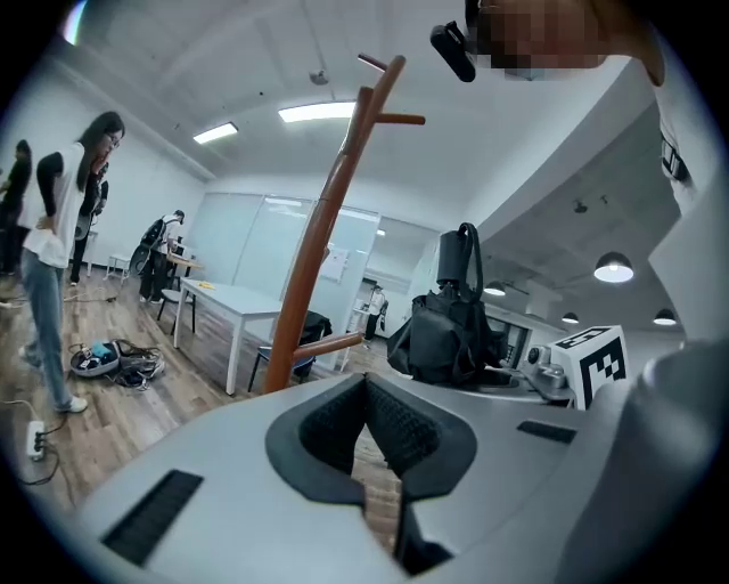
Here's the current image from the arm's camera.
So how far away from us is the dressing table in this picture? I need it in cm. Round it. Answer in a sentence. No dressing table in view, so I can't say.
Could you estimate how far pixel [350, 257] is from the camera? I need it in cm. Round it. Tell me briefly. Roughly 257 cm.
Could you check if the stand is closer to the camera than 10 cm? No.
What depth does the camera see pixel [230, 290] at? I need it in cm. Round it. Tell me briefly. 185 cm, roughly.
